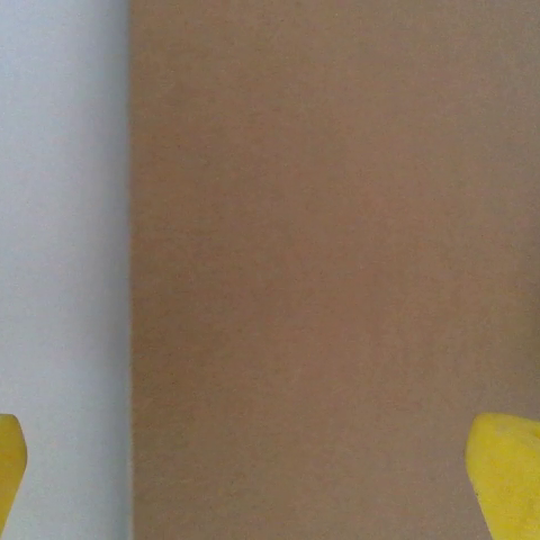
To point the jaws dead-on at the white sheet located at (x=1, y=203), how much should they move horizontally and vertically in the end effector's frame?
7.4 centimetres left, 3.2 centimetres up
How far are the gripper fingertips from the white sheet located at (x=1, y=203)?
10.2 centimetres
